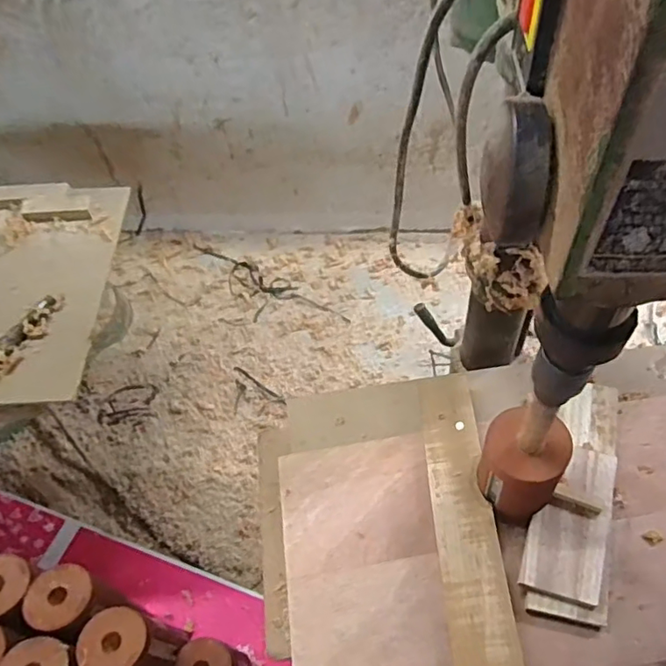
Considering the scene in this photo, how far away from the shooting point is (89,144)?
119.2cm

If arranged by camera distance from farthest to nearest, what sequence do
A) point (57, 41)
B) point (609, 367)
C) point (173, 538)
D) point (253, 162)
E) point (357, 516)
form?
point (253, 162) > point (57, 41) > point (173, 538) > point (609, 367) > point (357, 516)

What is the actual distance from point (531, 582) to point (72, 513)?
30.44 inches

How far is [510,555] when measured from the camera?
1.657ft

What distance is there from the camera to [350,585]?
1.649 feet

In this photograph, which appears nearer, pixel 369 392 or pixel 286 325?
pixel 369 392

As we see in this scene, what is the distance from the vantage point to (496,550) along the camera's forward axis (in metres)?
0.486

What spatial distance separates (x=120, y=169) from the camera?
4.018ft

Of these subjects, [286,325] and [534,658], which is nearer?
[534,658]

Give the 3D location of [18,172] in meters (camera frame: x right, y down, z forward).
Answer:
(-0.599, -0.295, 1.255)

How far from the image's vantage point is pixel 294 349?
3.677ft

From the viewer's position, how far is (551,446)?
46.8 cm

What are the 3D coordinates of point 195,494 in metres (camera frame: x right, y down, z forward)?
(-0.219, 0.269, 0.904)

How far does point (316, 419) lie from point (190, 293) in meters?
0.678

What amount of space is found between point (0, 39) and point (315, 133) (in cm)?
51.8

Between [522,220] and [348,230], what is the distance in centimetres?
104.8

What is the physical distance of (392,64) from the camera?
1055 millimetres

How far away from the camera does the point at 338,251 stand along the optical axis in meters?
1.298

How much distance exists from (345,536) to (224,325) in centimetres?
70.3

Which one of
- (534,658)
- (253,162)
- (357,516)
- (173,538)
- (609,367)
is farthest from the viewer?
(253,162)

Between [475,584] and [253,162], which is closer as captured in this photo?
[475,584]

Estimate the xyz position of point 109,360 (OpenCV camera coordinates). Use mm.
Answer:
(-412, 65, 1120)

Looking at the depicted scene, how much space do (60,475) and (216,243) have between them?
0.593m
